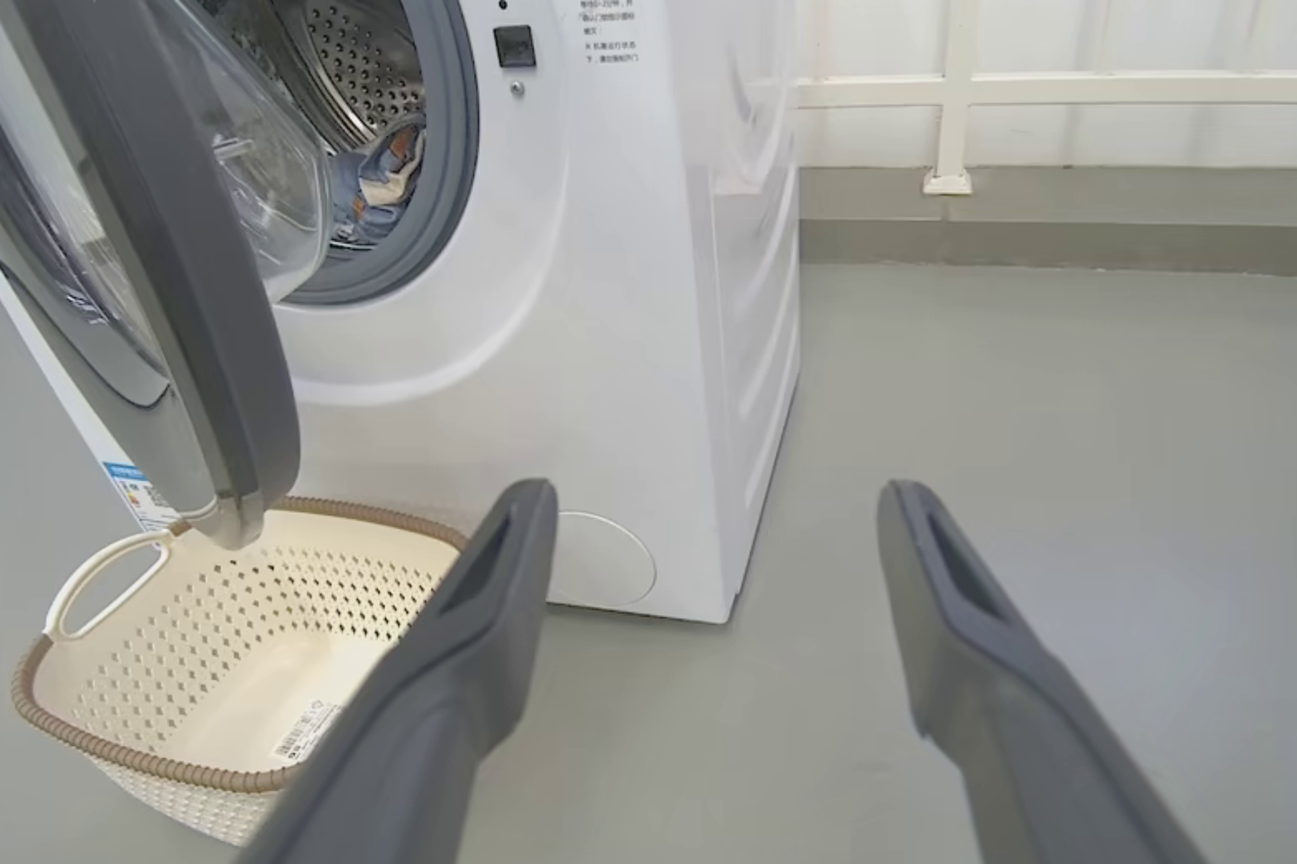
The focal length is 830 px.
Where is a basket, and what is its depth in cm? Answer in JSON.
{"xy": [194, 690], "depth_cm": 61.7}
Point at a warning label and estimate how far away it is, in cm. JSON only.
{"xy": [606, 5], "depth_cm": 39.4}
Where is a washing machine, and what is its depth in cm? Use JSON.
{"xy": [437, 22], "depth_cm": 43.1}
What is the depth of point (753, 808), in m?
0.512
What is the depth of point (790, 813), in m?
0.505
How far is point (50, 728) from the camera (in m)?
0.457
